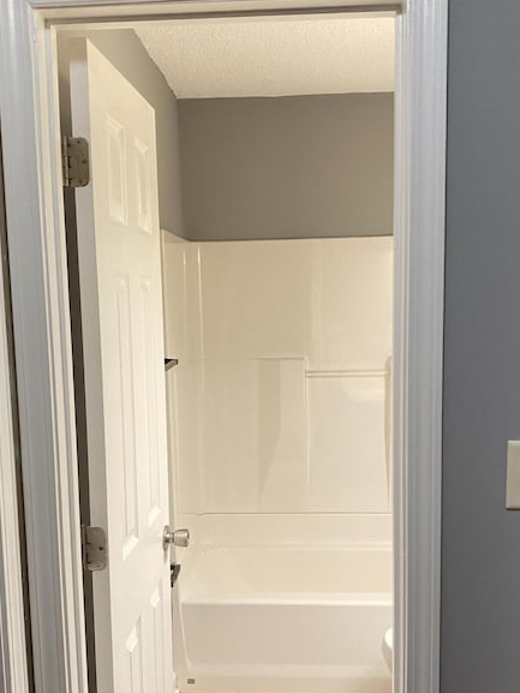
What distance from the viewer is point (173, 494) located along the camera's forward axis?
3.49 meters

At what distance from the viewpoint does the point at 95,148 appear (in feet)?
5.36

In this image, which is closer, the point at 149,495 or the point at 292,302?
the point at 149,495

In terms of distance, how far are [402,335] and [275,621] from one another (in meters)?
2.11

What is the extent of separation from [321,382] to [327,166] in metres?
1.03

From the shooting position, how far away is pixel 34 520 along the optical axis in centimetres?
142

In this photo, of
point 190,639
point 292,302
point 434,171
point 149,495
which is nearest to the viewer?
point 434,171

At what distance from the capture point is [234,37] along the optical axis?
115 inches

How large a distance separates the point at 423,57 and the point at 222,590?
8.56 feet

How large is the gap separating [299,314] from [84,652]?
259 centimetres

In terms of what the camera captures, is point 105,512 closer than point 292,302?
Yes

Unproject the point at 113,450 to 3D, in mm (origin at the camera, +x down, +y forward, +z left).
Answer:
(224, 1703, 314)

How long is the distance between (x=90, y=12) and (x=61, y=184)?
0.99 feet

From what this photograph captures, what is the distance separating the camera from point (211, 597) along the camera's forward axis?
127 inches

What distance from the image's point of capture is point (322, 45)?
309 centimetres

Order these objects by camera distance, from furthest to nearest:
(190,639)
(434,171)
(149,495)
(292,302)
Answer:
1. (292,302)
2. (190,639)
3. (149,495)
4. (434,171)

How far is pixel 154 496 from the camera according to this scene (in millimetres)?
2060

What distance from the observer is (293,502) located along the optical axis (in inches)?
156

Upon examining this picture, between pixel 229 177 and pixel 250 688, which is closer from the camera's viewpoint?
pixel 250 688

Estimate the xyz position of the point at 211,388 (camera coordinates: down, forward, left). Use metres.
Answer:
(0.21, 3.95, 0.24)

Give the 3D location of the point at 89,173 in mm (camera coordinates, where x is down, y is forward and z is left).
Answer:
(-338, 1601, 335)

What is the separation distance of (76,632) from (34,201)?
0.79m

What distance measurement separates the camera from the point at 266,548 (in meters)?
3.92
